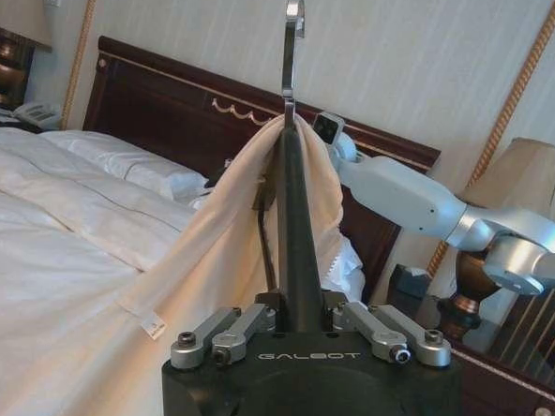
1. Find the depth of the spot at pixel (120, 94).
About 2.13 meters.
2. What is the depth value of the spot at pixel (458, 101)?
About 1.66 meters.
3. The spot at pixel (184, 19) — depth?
About 2.03 meters.
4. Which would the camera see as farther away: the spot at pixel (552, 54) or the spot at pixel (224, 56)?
The spot at pixel (224, 56).
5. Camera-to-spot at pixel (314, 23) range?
About 1.82 meters.
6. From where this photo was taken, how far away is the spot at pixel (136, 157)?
About 1.81 meters.
